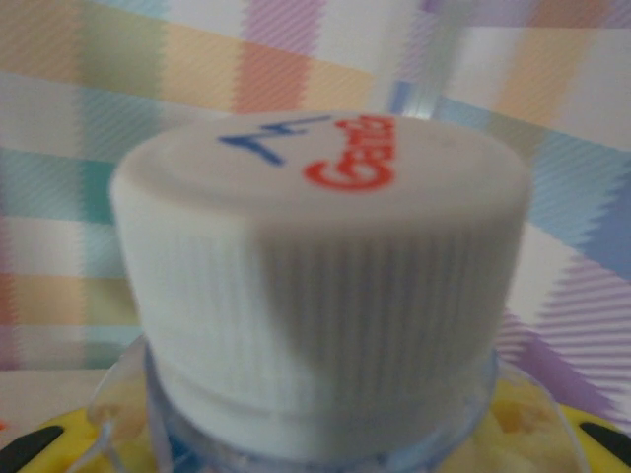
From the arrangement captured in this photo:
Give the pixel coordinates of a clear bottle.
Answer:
[325,439]

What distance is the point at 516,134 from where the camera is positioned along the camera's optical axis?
0.408 metres

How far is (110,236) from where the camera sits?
533 mm

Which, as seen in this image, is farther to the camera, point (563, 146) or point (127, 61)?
point (127, 61)

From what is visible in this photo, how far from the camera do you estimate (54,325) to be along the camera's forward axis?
57.2 centimetres

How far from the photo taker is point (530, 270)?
0.378 metres

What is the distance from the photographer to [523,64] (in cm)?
40.6

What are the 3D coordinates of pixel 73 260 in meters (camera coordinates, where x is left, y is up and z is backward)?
(0.330, -0.032, -0.534)

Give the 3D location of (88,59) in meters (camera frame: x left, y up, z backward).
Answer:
(0.249, 0.200, -0.430)

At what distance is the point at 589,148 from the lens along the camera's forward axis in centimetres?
33.4

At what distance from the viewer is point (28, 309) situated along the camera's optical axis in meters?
0.551

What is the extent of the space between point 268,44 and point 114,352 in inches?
20.50

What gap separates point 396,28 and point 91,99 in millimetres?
390

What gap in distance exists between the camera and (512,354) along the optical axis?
39.1 centimetres

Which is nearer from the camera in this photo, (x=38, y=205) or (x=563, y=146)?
(x=563, y=146)

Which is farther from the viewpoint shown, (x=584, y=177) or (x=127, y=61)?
(x=127, y=61)

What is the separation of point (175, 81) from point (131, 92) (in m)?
0.052

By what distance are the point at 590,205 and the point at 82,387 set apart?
684 mm
